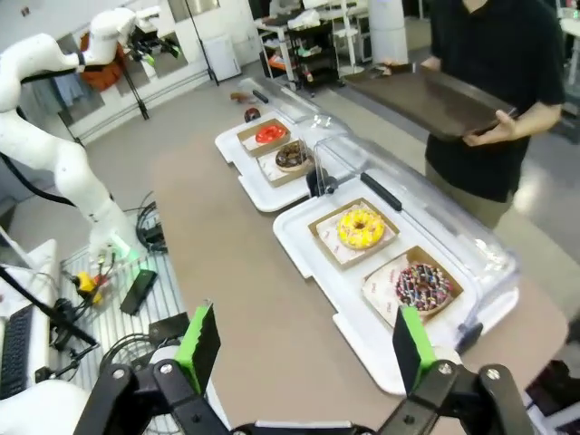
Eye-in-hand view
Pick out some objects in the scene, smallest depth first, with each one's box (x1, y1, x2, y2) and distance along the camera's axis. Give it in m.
1. sprinkled chocolate donut: [396, 264, 451, 313]; 0.523 m
2. white tray: [274, 179, 518, 394]; 0.529 m
3. cardboard donut box: [363, 246, 464, 327]; 0.583 m
4. yellow donut: [337, 208, 385, 249]; 0.671 m
5. cardboard donut box: [308, 198, 400, 270]; 0.693 m
6. white tray: [216, 112, 364, 212]; 0.809 m
7. cardboard donut box: [256, 140, 314, 188]; 0.828 m
8. brown chocolate donut: [276, 143, 308, 171]; 0.874 m
9. red donut: [256, 125, 286, 144]; 0.970 m
10. cardboard donut box: [237, 119, 291, 158]; 1.028 m

